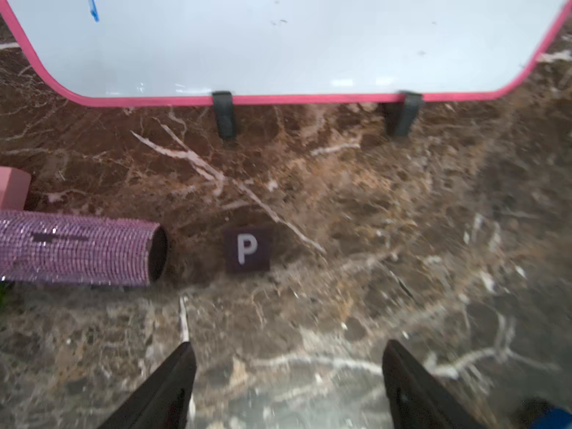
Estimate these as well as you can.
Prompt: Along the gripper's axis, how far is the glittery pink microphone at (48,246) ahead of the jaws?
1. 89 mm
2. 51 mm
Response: 2

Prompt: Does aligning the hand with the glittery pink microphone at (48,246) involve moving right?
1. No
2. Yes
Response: 1

